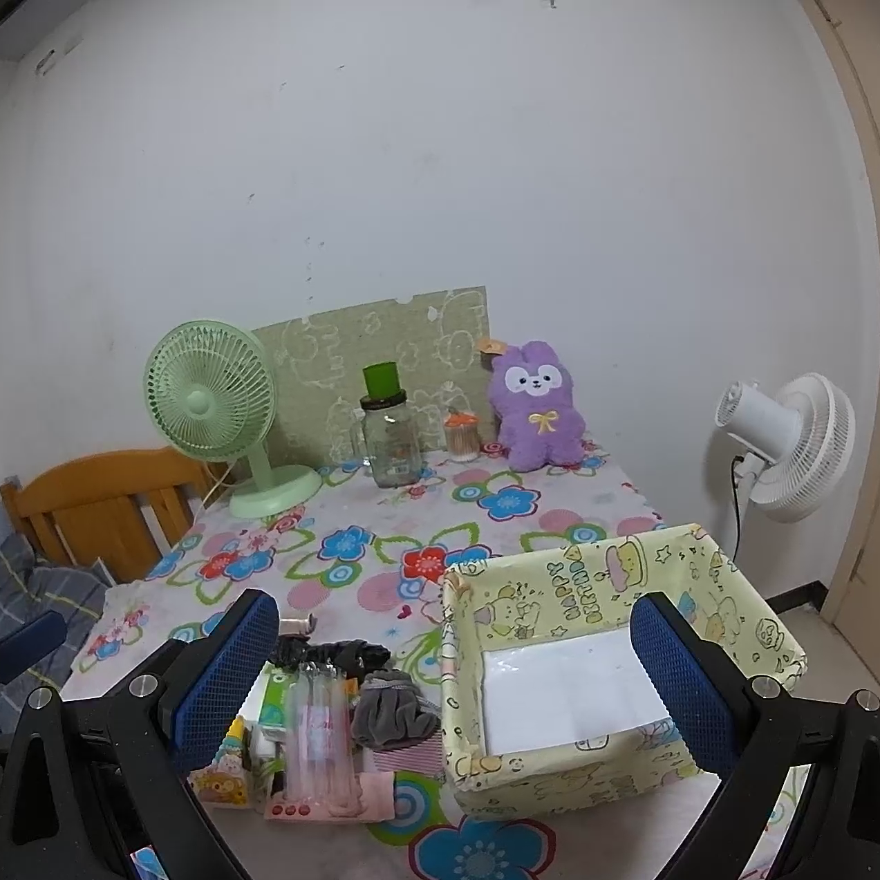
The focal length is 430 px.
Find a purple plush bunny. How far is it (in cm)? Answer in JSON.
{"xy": [543, 428], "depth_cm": 62.3}
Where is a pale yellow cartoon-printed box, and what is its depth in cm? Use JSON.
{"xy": [551, 594], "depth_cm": 29.3}
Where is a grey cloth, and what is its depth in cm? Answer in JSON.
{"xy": [393, 715], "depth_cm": 25.0}
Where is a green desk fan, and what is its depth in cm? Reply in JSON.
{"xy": [209, 375], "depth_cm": 49.9}
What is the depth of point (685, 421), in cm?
77.1
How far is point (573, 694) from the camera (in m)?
0.27
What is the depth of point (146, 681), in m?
0.06
